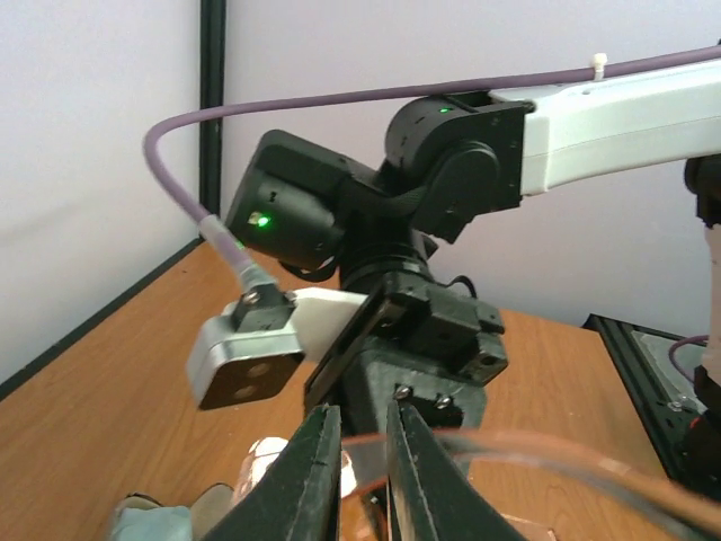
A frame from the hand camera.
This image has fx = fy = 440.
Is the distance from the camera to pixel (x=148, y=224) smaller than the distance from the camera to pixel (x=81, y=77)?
No
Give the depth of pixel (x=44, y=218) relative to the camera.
0.486m
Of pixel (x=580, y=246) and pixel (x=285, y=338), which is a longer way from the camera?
Pixel (x=580, y=246)
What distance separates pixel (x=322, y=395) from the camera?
0.216m
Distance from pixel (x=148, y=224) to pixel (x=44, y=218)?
0.196m
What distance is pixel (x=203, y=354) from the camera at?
0.183m
